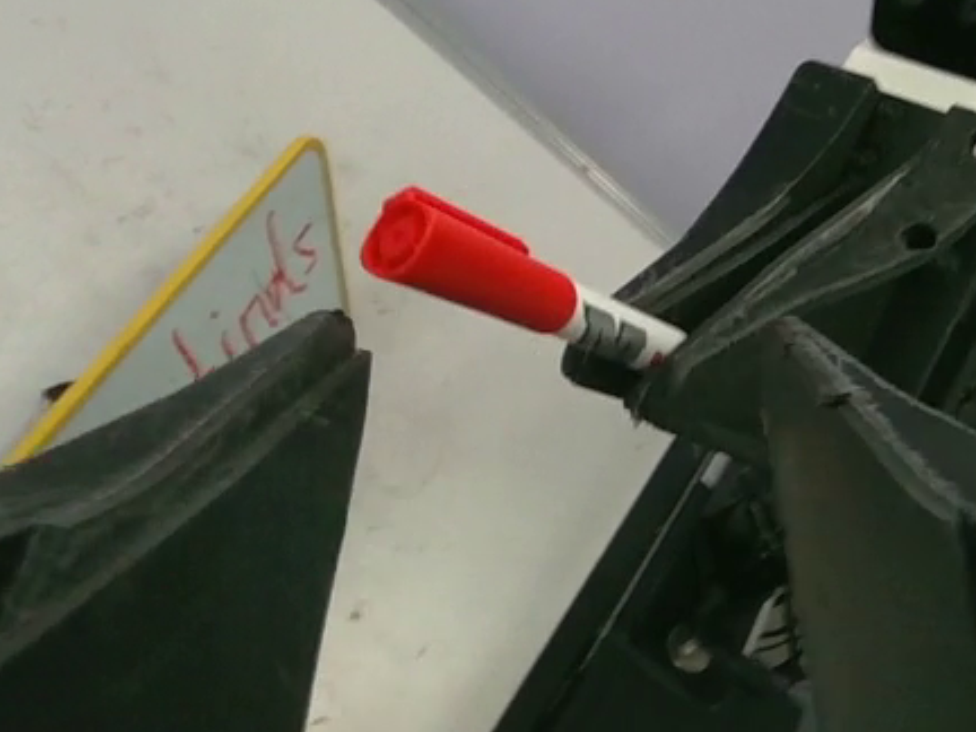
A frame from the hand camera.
State whether the whiteboard at pixel (258, 276) appears left or right of the gripper. Format: JSON
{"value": "left"}
Which way should the end effector shift to line up with the marker at pixel (437, 249), left or right? Format: JSON
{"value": "left"}
Project the fingertip-to-whiteboard at pixel (258, 276) vector onto the approach axis: how long is it? Report lengths in meters. Format: JSON
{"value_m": 0.168}
Where along the depth axis is the marker at pixel (437, 249), counting from the camera? Report lengths in meters. Format: JSON
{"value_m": 0.124}
